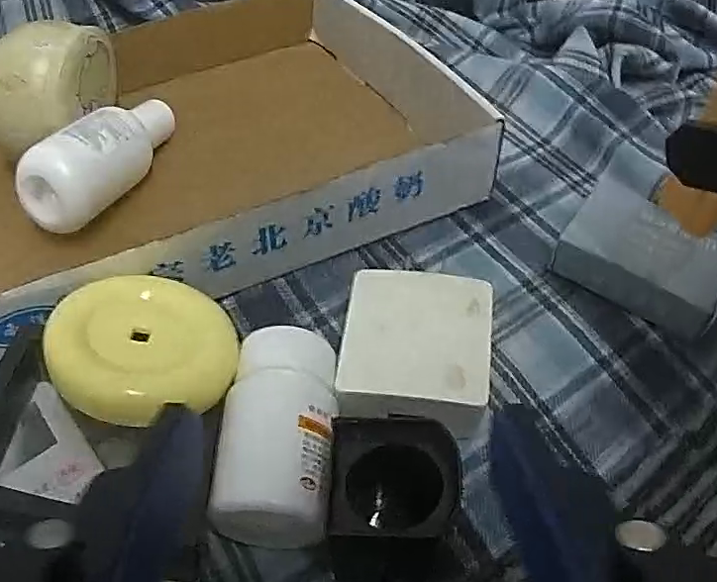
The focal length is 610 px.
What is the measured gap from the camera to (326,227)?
218 millimetres

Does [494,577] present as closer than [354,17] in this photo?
Yes

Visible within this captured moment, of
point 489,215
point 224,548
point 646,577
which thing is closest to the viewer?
point 646,577

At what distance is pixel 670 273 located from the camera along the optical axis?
19.9 cm

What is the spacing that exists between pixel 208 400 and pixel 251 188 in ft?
0.42

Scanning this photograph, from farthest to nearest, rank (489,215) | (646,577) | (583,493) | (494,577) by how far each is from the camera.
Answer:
(489,215)
(494,577)
(583,493)
(646,577)

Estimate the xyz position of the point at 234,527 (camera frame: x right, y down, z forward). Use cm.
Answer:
(-3.1, 6.0, 14.5)

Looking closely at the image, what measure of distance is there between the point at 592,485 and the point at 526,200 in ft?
0.61

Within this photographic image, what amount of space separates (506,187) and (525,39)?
16.0cm

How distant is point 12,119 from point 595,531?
27.0 cm

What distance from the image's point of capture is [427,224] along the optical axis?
0.811ft

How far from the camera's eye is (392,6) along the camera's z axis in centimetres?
35.7

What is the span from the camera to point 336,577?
0.15 meters

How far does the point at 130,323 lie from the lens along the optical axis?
171mm

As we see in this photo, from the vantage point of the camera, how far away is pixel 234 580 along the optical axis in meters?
0.15

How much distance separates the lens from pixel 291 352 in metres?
0.17

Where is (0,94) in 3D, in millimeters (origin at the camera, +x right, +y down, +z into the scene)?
(-161, -87, 230)

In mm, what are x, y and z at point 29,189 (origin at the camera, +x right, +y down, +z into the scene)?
(-132, -39, 216)

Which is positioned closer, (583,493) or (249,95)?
(583,493)

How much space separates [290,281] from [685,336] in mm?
150

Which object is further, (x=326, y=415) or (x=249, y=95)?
(x=249, y=95)

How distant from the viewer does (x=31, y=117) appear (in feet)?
0.77

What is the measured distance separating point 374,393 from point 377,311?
3.0 cm
